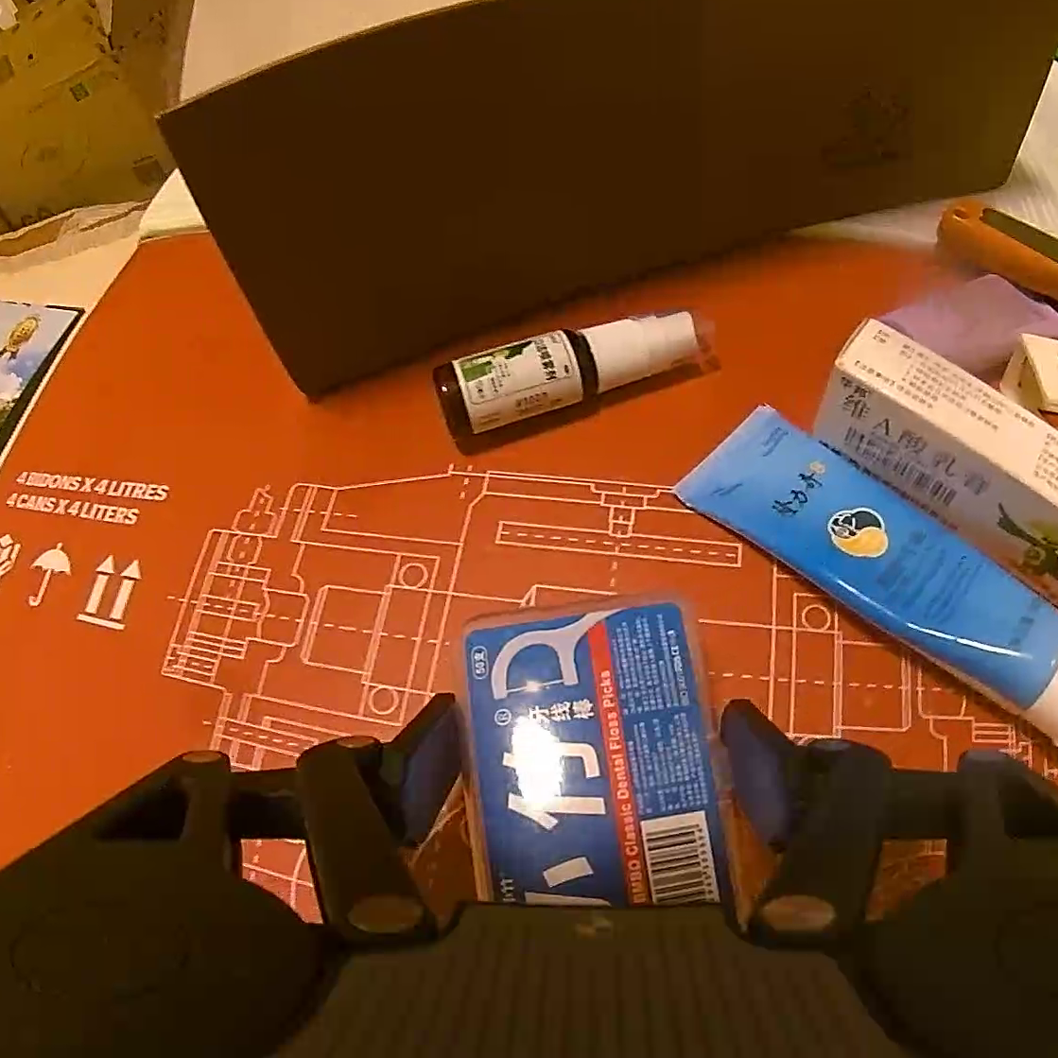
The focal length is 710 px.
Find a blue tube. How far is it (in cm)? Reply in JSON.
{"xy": [771, 484], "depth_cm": 20.3}
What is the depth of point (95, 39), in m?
0.591
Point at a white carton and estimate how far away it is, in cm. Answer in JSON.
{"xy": [902, 411], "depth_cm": 17.5}
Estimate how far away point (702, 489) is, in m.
0.204
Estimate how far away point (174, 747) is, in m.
0.174
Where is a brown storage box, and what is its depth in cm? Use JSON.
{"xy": [424, 143], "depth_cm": 16.3}
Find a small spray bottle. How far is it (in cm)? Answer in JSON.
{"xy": [487, 390], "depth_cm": 20.1}
